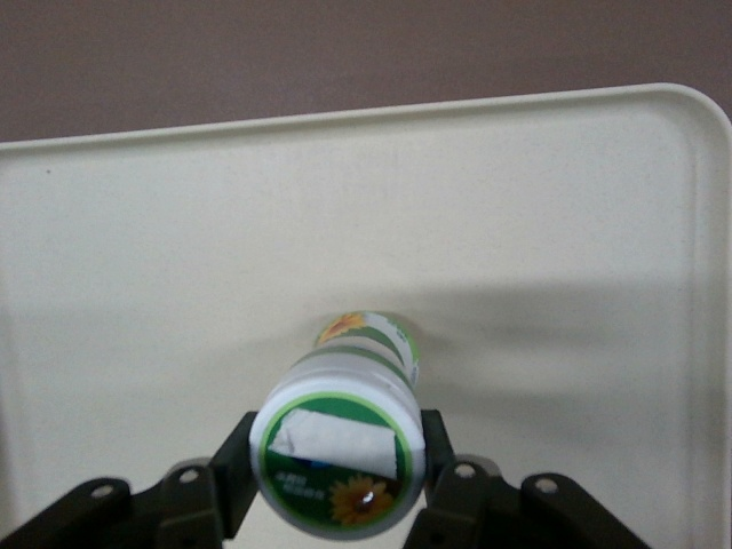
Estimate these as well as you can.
[request] By what amount is the cream tray at column 172, row 229 deeper than the green gum at column 340, row 453 (centimeters)? Answer in JSON.
[reply] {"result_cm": 10.0}
[request] How far apart are pixel column 614, row 157 and the green gum at column 340, row 453 in real space, point to point (centimeters)? Answer in JSON.
[reply] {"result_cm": 18.2}
[request] Which is at less depth: pixel column 610, row 410 or pixel column 532, row 488? Answer in JSON.
[reply] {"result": "pixel column 532, row 488"}
[request] Pixel column 265, row 167 is how far from the camera (centimeters)? Answer in JSON.
[reply] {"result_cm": 22.0}
